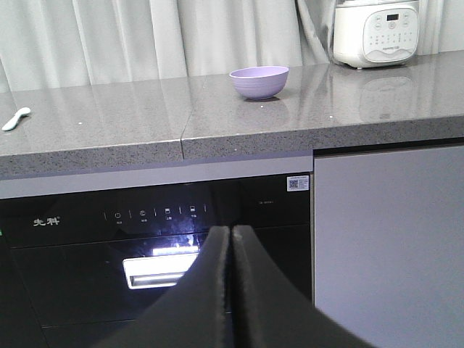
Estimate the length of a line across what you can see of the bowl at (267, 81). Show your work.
Actual size ≈ 11.1 cm
Edge pixels: (234, 85), (286, 80)
Apparent size = √((286 - 234)² + (85 - 80)²) = 52 px
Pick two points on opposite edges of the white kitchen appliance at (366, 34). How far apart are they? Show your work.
Actual size ≈ 22.7 cm
Edge pixels: (333, 34), (418, 34)
Apparent size = 418 - 333 = 85 px
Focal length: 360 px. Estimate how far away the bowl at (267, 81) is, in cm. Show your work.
Distance from the camera = focal length · actual size / apparent size = 360 · 11.1 / 52 = 76.8 cm
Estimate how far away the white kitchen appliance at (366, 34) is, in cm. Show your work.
Distance from the camera = focal length · actual size / apparent size = 360 · 22.7 / 85 = 96.1 cm
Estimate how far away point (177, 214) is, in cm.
68.4
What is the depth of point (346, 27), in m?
1.001
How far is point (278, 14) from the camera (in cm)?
113.1
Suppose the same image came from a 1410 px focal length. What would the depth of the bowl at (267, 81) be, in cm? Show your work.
Distance from the camera = focal length · actual size / apparent size = 1410 · 11.1 / 52 = 301.0 cm
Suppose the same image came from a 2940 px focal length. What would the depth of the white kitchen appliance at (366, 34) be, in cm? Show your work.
Distance from the camera = focal length · actual size / apparent size = 2940 · 22.7 / 85 = 785.2 cm
